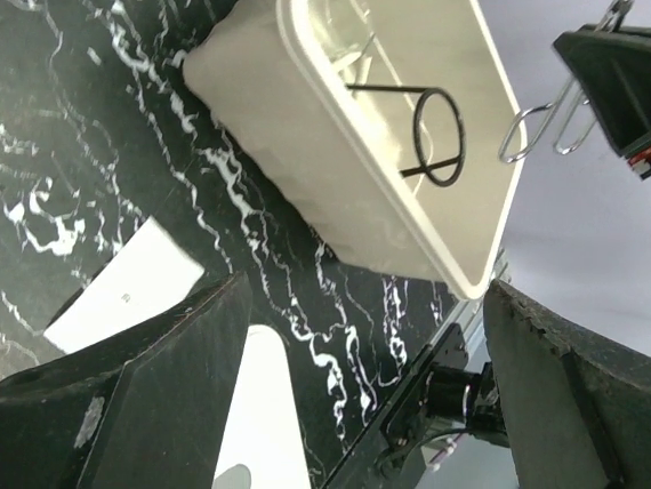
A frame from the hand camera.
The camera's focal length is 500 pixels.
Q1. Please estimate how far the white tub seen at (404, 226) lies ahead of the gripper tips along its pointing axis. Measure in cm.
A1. About 14.1 centimetres along the axis.

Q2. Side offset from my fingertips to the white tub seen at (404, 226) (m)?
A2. It comes to 0.027 metres right.

